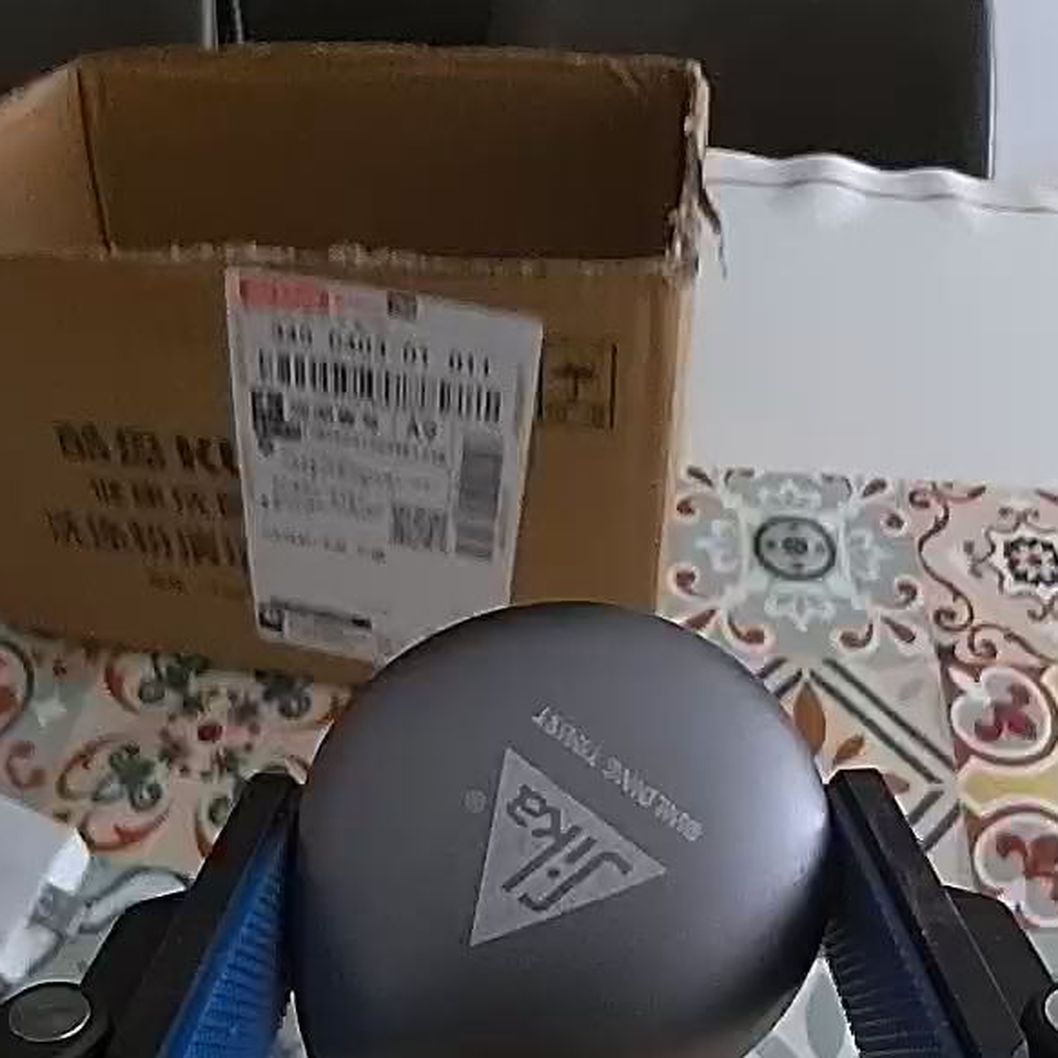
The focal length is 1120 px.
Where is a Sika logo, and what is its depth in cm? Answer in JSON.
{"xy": [550, 852], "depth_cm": 9.9}
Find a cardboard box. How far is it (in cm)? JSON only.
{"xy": [37, 296], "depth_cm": 25.0}
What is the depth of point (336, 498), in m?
0.281
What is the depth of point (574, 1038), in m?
0.093
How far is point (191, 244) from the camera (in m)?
0.401
